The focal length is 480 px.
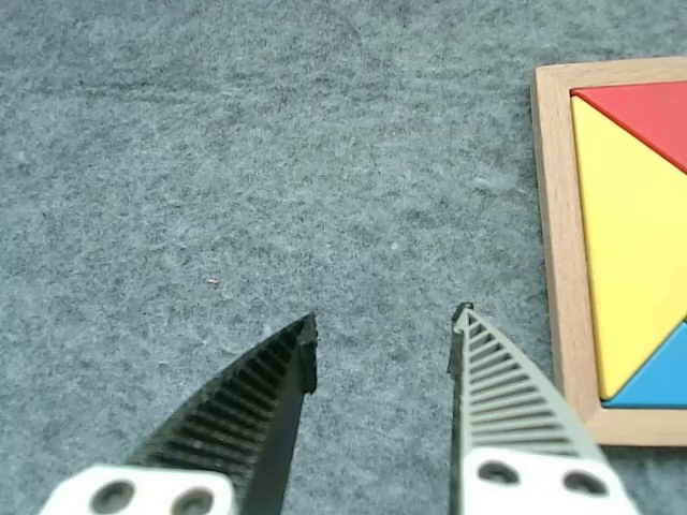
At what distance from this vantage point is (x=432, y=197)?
0.173 m

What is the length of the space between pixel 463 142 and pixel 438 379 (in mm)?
84

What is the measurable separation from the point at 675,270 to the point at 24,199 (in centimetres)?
23.8

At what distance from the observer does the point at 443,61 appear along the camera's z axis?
0.603ft

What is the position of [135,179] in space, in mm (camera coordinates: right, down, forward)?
(-82, -31, 193)

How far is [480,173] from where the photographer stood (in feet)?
0.564

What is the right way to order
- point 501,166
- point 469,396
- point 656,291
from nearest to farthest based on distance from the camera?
point 469,396
point 656,291
point 501,166

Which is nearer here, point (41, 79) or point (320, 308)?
point (320, 308)

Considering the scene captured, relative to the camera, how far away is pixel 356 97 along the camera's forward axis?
186 mm

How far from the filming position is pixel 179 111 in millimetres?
197

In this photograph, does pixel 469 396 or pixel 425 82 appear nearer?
pixel 469 396

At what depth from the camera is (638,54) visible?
0.173 metres

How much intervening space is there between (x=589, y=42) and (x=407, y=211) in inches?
3.58

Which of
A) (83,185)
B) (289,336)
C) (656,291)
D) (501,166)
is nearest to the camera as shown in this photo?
(289,336)

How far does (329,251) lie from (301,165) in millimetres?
35

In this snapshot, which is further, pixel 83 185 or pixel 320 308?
pixel 83 185

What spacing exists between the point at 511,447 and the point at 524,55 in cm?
15.2

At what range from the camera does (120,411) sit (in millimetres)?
173

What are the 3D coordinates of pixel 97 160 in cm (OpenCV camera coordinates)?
(-9.9, -3.9, 19.8)

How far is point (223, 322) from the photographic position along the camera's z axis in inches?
6.87

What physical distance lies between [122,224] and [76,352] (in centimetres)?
5.1

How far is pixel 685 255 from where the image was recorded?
14.6cm

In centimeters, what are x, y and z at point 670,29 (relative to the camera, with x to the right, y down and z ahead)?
(11.8, -8.2, 17.3)
